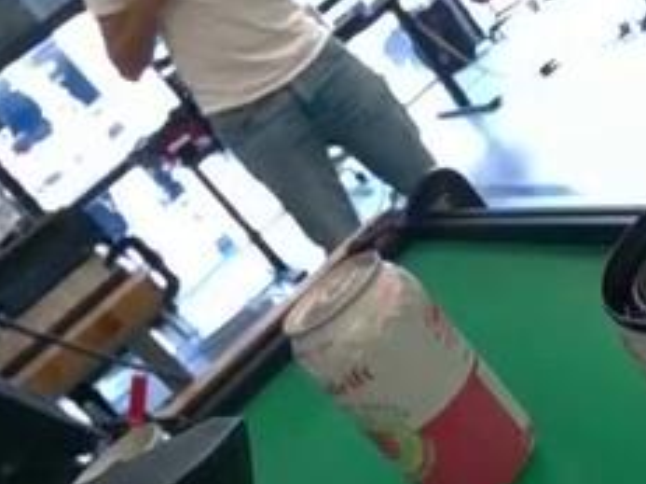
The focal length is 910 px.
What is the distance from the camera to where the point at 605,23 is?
11.595ft

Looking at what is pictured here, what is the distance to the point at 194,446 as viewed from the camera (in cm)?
9.7

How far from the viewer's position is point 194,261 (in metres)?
3.588

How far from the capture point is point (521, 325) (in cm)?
56.7

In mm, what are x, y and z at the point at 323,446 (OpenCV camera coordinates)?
(1, 138, 618)

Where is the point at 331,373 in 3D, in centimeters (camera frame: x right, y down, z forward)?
(0.5, 5.8, 40.2)

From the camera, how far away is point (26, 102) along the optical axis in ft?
12.537

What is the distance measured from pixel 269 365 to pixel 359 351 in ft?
1.376

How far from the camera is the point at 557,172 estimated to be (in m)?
3.023

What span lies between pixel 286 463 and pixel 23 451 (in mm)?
260

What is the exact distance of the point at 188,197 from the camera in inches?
141.14

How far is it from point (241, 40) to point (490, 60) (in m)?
1.939

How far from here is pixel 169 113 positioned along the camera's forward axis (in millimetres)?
3701

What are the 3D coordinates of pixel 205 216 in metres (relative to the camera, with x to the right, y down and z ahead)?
(-0.418, -0.086, 3.586)

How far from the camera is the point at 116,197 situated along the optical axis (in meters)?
3.597

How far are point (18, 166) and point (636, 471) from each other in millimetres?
3676

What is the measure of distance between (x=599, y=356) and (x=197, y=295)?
304.4 cm

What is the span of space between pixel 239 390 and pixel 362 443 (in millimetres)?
233
